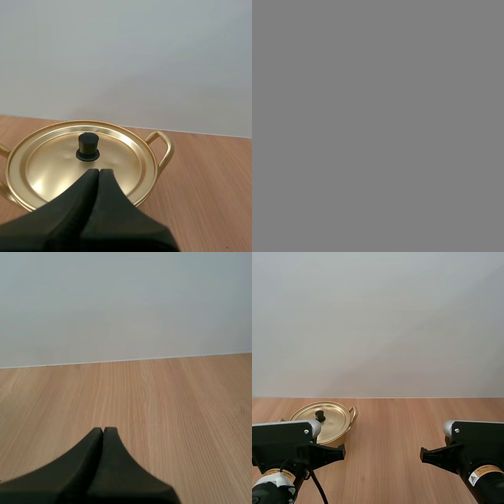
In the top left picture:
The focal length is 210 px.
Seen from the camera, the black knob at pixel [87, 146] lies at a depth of 223 millimeters.
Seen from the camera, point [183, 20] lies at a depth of 343 millimeters.
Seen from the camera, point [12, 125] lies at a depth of 400 millimeters.
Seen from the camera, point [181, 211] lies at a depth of 276 millimeters.
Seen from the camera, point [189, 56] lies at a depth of 376 millimeters.
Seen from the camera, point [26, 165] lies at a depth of 225 millimeters.
